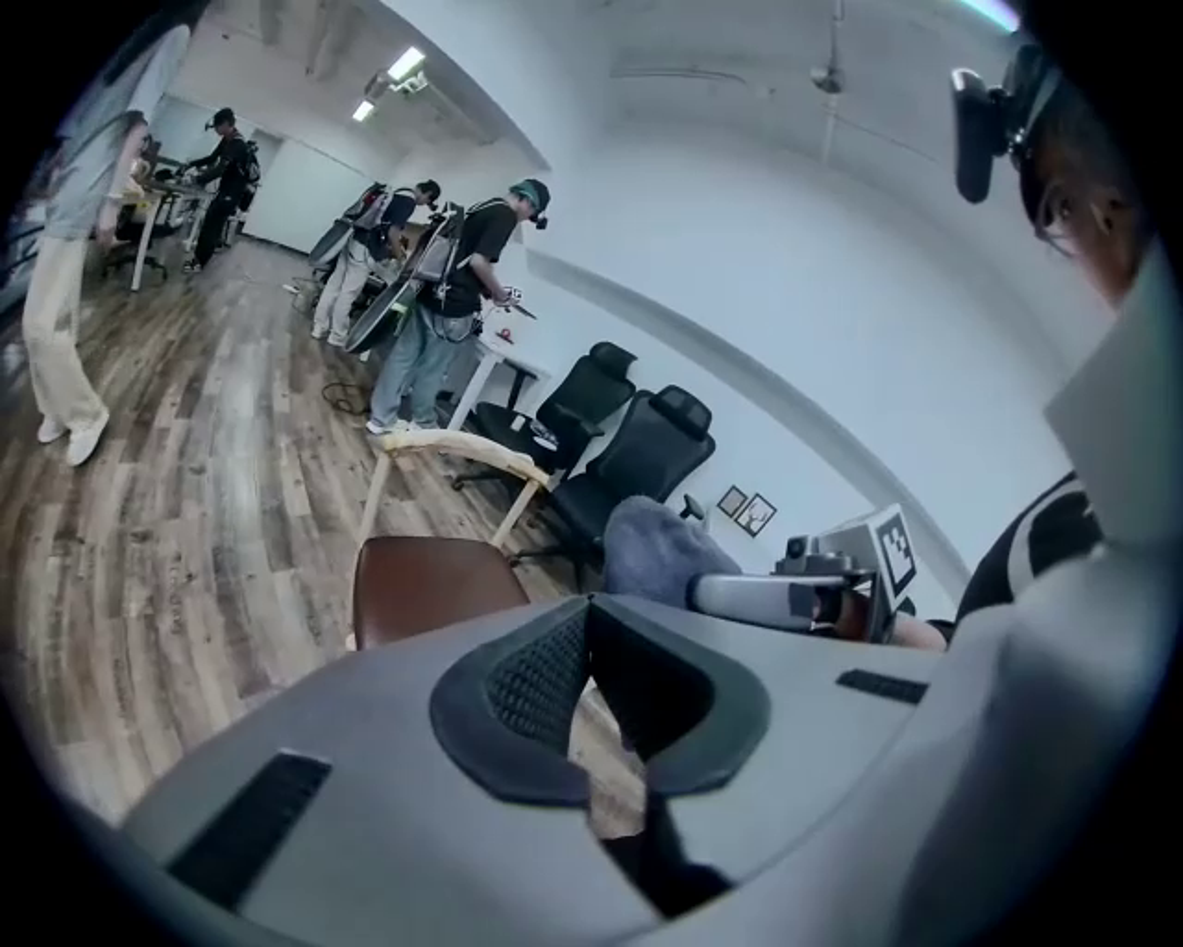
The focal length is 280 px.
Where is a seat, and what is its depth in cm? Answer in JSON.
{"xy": [662, 439], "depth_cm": 145.1}
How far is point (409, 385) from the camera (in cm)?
141.6
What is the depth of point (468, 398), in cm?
153.3
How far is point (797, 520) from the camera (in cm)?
130.0
